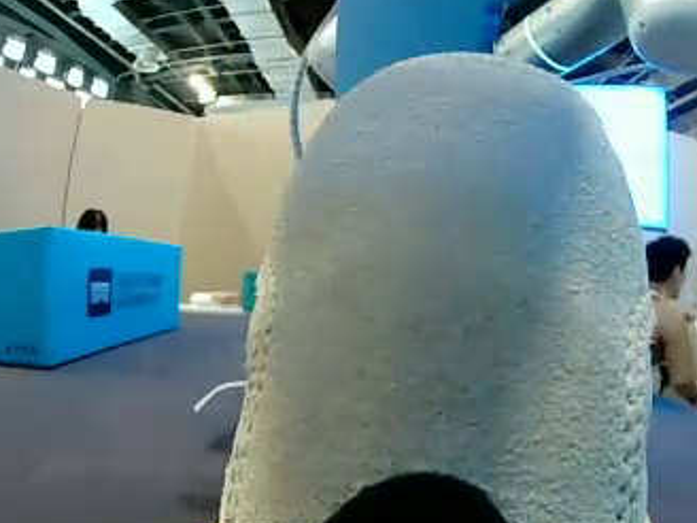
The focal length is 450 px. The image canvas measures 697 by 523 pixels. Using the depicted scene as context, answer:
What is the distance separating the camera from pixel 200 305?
73.87 inches

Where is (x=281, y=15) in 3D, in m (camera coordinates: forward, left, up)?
(4.485, 0.833, 2.777)

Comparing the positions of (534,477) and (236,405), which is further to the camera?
(236,405)

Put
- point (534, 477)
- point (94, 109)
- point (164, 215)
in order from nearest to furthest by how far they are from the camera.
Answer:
point (534, 477)
point (94, 109)
point (164, 215)

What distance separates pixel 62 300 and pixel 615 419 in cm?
49.2

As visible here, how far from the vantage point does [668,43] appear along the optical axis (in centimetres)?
34.0

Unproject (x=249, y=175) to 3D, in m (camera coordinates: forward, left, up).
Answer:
(2.655, 0.600, 0.532)

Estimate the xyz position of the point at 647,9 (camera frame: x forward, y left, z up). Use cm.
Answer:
(33.3, -27.9, 28.1)

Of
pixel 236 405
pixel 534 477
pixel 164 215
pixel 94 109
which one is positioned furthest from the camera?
pixel 164 215

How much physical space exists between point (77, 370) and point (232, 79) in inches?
231.19

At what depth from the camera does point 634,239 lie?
0.059 m

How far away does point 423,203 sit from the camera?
0.059 metres

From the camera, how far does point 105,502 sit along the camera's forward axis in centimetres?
15.2

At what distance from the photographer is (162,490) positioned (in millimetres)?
172

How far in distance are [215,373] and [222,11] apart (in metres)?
5.249

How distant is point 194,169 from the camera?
268.3 centimetres

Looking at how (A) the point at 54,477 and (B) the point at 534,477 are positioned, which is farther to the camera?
(A) the point at 54,477

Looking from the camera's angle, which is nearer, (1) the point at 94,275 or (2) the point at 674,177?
(1) the point at 94,275

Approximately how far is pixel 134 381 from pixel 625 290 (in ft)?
1.300

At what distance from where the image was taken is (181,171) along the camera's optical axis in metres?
2.682

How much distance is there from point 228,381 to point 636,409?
0.377 metres

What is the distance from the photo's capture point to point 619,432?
0.050 metres

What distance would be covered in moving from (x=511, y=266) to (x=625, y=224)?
2.2cm
